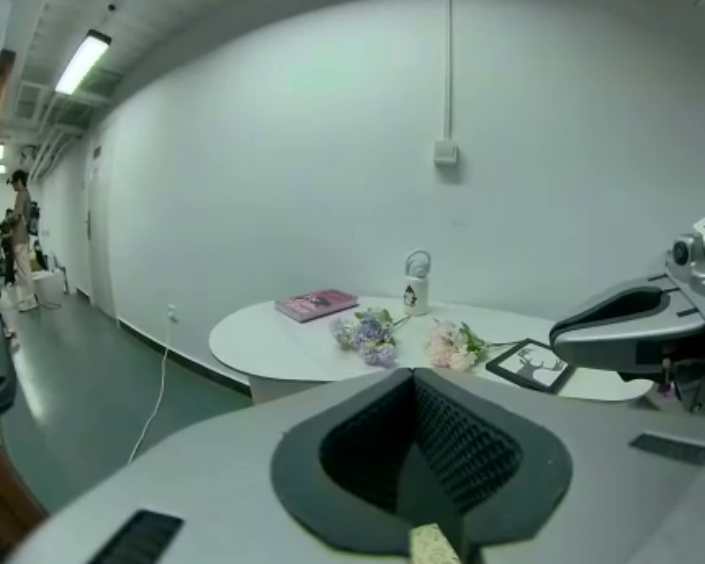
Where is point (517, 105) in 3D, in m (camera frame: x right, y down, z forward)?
(0.591, -0.663, 0.638)

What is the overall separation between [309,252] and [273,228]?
227mm

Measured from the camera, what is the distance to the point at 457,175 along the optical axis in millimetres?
795

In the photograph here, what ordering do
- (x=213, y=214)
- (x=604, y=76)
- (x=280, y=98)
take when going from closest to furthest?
(x=604, y=76) → (x=280, y=98) → (x=213, y=214)

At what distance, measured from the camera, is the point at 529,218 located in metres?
0.722

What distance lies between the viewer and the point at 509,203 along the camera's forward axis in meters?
0.741

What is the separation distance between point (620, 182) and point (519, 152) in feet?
1.450

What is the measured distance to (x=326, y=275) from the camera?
1.091 meters

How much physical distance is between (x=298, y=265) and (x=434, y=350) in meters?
0.785

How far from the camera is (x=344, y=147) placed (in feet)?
3.094

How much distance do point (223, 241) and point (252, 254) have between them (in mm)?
230

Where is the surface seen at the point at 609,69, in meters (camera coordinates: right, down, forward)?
(0.987, -0.853, 0.419)

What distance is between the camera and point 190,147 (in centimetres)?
132.4

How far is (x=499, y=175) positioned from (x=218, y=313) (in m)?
1.602

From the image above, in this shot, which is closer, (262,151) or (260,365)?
(260,365)

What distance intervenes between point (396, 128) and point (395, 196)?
281 mm

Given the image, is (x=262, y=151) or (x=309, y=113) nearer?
(x=309, y=113)

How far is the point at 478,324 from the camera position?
69.3 cm

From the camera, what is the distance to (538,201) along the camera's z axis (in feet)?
2.278

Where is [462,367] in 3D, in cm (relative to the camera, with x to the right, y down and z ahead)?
(21.5, 18.1, 46.3)

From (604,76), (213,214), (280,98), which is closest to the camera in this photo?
(604,76)

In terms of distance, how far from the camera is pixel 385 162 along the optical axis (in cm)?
89.0
